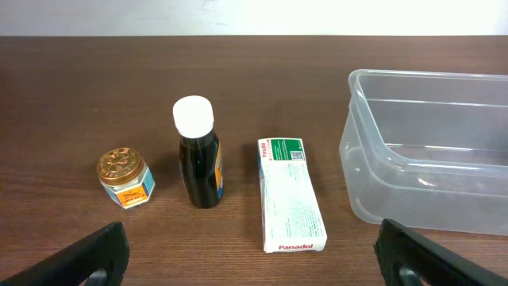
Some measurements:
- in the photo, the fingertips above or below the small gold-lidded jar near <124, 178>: Below.
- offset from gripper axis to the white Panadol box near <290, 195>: 3.3 centimeters to the right, 7.6 centimeters down.
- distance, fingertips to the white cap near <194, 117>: 12.1 centimeters.
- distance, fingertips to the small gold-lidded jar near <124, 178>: 17.6 centimeters.
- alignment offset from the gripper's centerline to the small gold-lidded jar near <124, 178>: 11.6 centimeters to the left, 5.6 centimeters down.
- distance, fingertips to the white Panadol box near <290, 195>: 15.0 centimeters.
